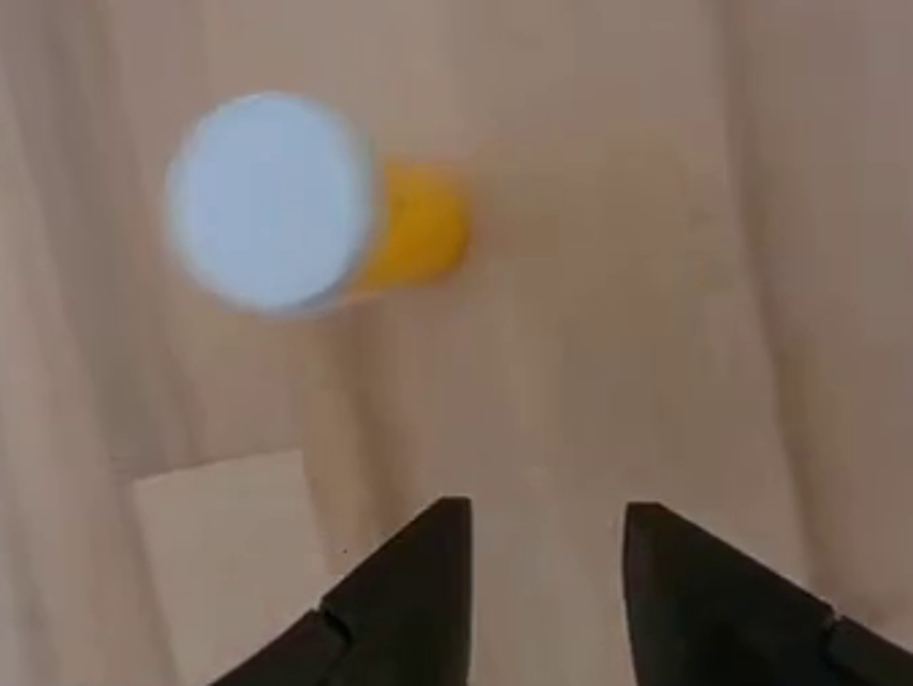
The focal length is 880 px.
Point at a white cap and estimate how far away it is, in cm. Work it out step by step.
Pixel: (274, 188)
Endpoints: (264, 310), (279, 93)
Apparent span = √((279 - 264)² + (310 - 93)²) = 218 px
Actual span ≈ 2.7 cm
Depth = focal length × actual span / apparent span = 880 × 2.7 / 218 = 10.9 cm
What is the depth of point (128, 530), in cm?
19.6
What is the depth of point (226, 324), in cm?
18.3
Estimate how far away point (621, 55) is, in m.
0.159
